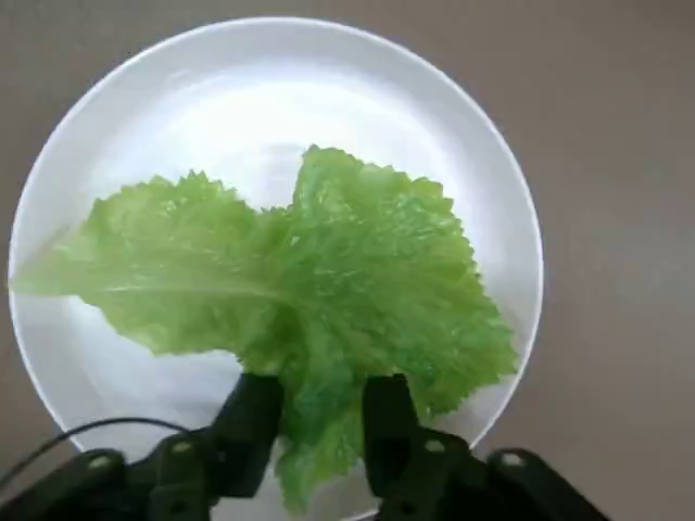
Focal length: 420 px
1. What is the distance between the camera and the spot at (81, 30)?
approximately 5.6 inches
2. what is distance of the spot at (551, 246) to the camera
approximately 6.9 inches
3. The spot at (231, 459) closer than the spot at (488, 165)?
yes
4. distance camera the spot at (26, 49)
approximately 5.6 inches
